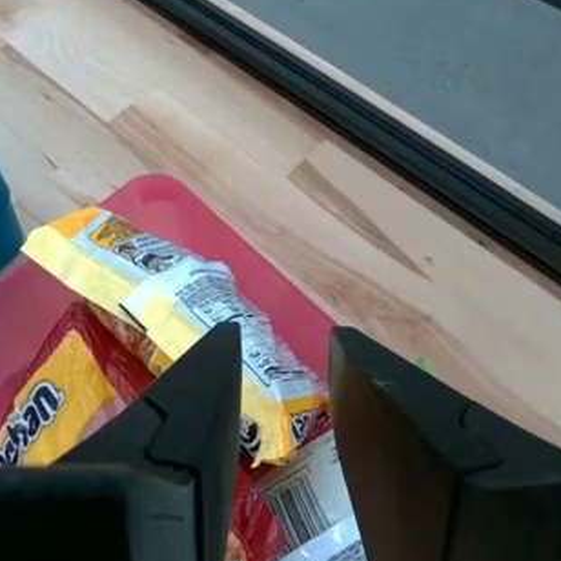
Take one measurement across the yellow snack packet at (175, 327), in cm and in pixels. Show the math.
Physical size: about 4.2 cm
Endpoints: (147, 359), (228, 272)
Size in the image = sqrt((228 - 147)^2 + (359 - 272)^2) = 119 px
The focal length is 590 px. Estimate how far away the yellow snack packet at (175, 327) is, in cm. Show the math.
Distance = focal length * physical size / size in the image = 590 * 4.2 / 119 = 20.8 cm
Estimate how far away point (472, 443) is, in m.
0.063
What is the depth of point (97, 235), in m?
0.217
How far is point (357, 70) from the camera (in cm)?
157.7
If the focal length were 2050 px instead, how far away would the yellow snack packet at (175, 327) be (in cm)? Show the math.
Distance = focal length * physical size / size in the image = 2050 * 4.2 / 119 = 72.4 cm
